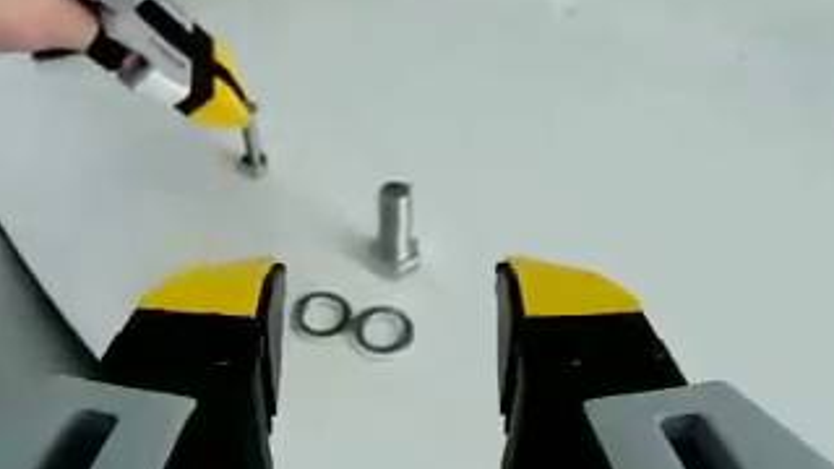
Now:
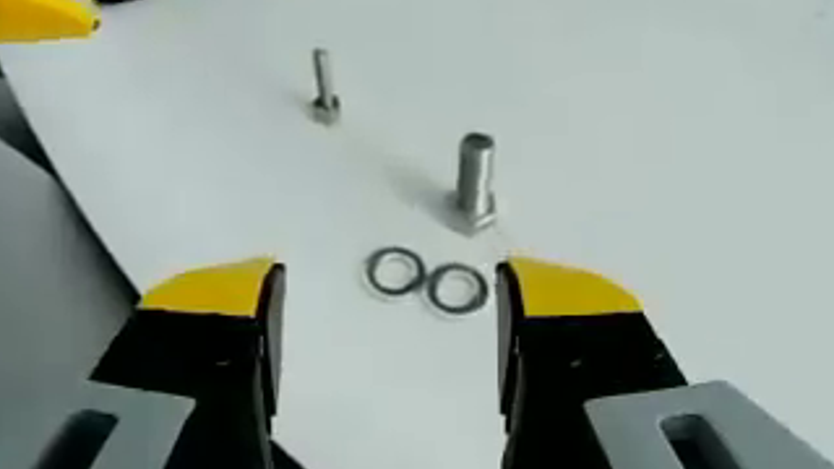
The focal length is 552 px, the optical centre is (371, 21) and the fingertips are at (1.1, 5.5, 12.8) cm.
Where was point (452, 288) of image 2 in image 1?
[378, 329]
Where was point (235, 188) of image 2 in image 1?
[168, 237]
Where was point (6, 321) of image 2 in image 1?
out of view
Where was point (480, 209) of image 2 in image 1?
[403, 254]
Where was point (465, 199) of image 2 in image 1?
[387, 245]
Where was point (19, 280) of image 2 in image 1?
out of view
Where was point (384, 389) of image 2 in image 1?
[319, 425]
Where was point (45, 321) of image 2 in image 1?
out of view
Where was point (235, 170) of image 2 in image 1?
[168, 220]
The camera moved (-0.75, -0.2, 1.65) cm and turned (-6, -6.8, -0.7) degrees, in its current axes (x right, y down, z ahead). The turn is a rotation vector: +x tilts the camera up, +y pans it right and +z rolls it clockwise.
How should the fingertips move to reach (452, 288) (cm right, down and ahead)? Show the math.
Same point in image 1: (378, 329)
Lens distortion: too large to triangulate
Depth ≈ 27.7 cm
Right of the camera ≈ 4.5 cm
Down from the camera ≈ 14.8 cm
From the fingertips = (right, down, depth) - fingertips = (4.5, 14.8, 27.7) - (1.1, 5.5, 12.8) = (3.4, 9.3, 14.9) cm
If I closed now, would that point be between the fingertips? no
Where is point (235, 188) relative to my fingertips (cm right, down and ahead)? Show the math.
Same point in image 1: (168, 237)
Lens distortion: too large to triangulate
Depth ≈ 34.7 cm
Right of the camera ≈ -9.0 cm
Down from the camera ≈ 11.2 cm
From the fingertips = (right, down, depth) - fingertips = (-9.0, 11.2, 34.7) - (1.1, 5.5, 12.8) = (-10.1, 5.7, 21.9) cm
If I closed now, would that point be between the fingertips? no
